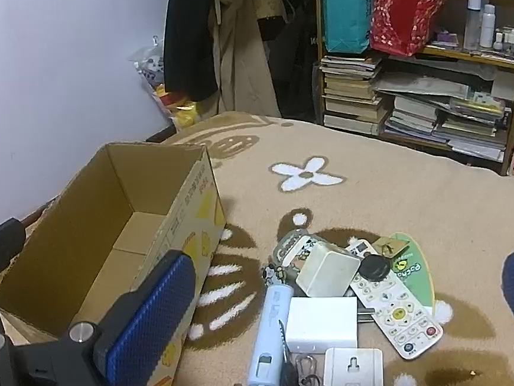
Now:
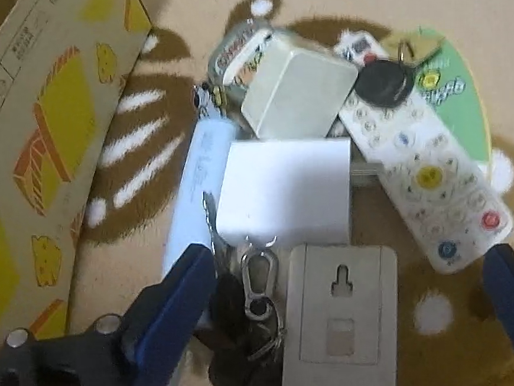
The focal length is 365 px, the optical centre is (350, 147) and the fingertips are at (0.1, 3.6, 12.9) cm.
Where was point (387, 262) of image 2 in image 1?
[377, 355]
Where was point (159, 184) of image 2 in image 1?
[241, 319]
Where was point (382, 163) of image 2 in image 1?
[374, 308]
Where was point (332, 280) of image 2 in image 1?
[348, 364]
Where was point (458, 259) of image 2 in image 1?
[414, 351]
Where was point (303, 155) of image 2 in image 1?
[332, 305]
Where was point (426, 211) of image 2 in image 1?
[397, 330]
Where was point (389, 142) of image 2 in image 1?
[377, 298]
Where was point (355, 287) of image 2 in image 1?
[360, 367]
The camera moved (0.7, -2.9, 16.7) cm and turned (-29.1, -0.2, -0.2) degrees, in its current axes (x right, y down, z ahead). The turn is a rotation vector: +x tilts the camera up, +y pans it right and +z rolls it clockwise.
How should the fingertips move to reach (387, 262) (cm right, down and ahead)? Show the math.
Match in image 1: (377, 355)
Lens distortion: too large to triangulate
Estimated depth ≈ 15.8 cm
Right of the camera ≈ 1.7 cm
Down from the camera ≈ 5.2 cm
From the fingertips = (right, down, depth) - fingertips = (1.7, 5.2, 15.8) - (0.1, 3.6, 12.9) = (1.6, 1.6, 2.9) cm
Between the fingers? no
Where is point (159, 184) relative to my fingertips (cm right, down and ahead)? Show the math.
Match in image 1: (241, 319)
Lens distortion: significant, but it mostly cancels in the depth
Without the rotation = (241, 319) rotated by (29.1, 0.2, 0.2) degrees = (252, 122)
Parallax in x = 252 - 159 = 93 px
Pixels from centre = 252 - 350 = -98 px
Depth = (focal length × move right - pixels from centre × move ahead) / parallax = (365 × 0.7 - (-98) × 16.7) / 93 = (255.5 - (-1636.6)) / 93 = 1892.1 / 93 = 20.3 cm
Right of the camera ≈ -11.7 cm
Down from the camera ≈ 2.3 cm
From the fingertips = (right, down, depth) - fingertips = (-11.7, 2.3, 20.3) - (0.1, 3.6, 12.9) = (-11.8, -1.3, 7.4) cm
Between the fingers? no
